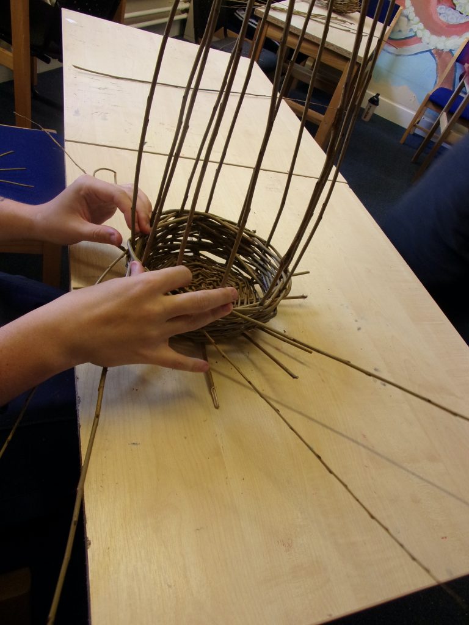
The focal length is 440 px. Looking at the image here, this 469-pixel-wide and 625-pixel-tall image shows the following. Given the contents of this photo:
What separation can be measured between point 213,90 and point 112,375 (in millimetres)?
982

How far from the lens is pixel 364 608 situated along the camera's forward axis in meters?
0.45

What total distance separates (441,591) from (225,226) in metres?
1.06

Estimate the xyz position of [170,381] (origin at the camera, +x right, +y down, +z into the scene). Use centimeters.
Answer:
(-8, 9, 57)

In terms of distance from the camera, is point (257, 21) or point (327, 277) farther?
point (257, 21)

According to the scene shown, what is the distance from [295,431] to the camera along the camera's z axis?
0.54 meters

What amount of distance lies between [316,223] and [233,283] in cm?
17

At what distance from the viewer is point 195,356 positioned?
0.61 m

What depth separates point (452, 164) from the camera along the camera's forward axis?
1.04 meters

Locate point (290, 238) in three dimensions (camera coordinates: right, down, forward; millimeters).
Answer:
(111, -144, 857)

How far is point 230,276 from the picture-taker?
73cm

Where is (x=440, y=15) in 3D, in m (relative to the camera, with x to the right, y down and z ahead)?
(1.37, -1.98, 2.92)

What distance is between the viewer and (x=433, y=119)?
3.20m

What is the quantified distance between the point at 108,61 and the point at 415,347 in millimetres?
1073

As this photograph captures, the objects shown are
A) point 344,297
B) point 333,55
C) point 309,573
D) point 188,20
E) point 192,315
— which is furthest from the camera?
point 188,20

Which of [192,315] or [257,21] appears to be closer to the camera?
[192,315]

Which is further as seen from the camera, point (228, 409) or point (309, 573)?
point (228, 409)

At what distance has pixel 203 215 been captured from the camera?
0.68m

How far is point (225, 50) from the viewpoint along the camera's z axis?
5.86 ft

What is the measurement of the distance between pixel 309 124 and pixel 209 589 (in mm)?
2843

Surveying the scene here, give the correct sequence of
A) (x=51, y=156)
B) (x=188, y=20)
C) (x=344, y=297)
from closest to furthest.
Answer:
(x=344, y=297), (x=51, y=156), (x=188, y=20)

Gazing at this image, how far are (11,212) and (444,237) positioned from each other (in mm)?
921

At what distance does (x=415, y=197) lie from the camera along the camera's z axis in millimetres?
1137
